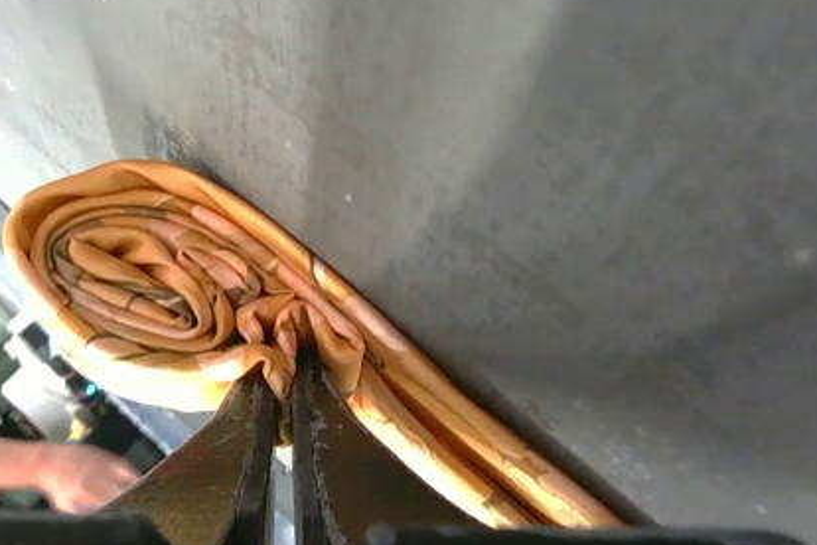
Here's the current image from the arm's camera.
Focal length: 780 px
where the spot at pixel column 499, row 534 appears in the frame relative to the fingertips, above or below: below
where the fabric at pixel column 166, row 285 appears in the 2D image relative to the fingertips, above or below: above
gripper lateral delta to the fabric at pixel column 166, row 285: left: 2.0 centimeters
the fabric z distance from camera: 13.0 centimeters
